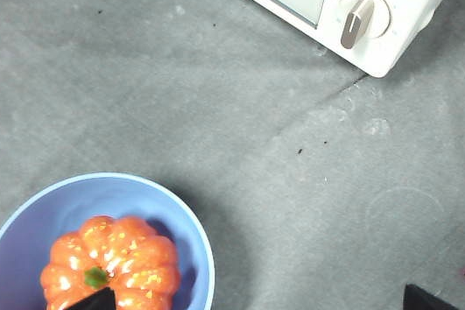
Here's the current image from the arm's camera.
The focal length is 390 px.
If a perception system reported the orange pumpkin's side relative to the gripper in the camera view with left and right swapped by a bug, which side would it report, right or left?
Right.
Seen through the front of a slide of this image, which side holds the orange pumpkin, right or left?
Left.
